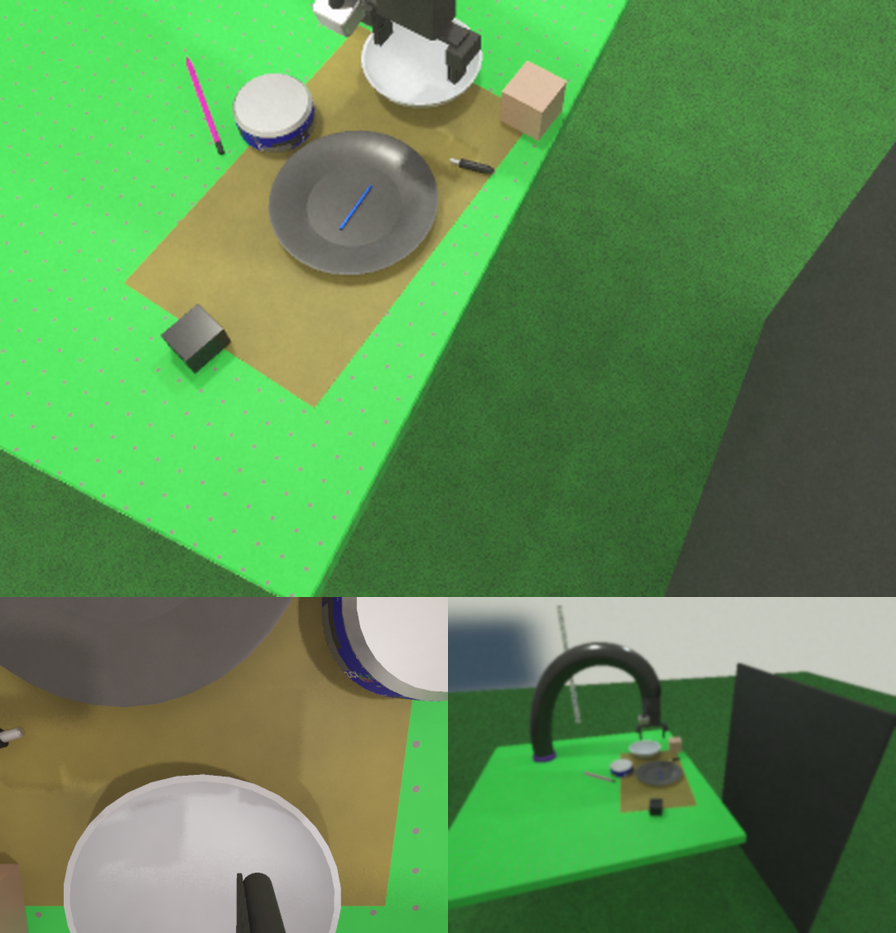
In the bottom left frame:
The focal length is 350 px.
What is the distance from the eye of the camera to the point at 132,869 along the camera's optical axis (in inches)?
7.45

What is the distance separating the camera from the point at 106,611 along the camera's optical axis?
160 millimetres

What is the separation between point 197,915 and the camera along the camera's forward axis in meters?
0.199

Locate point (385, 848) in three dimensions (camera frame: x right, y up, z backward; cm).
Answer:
(9.0, -4.7, -19.7)

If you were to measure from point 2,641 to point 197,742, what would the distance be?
9.9cm

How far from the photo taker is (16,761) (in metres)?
0.180

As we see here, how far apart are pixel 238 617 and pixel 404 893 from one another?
176 mm

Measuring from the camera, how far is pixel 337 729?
180mm

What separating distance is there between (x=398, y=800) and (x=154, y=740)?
0.436 feet

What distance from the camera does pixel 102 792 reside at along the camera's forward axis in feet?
0.606

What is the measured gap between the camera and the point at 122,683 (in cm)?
16.0

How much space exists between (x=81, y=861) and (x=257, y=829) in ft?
0.290

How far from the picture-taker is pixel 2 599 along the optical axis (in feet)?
0.498

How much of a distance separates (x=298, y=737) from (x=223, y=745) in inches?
1.53

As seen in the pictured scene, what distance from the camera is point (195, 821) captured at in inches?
7.32

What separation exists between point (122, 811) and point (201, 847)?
0.164ft

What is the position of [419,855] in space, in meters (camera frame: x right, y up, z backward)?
(0.109, -0.051, -0.199)

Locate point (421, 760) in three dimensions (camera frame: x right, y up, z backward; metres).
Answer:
(0.102, 0.002, -0.186)
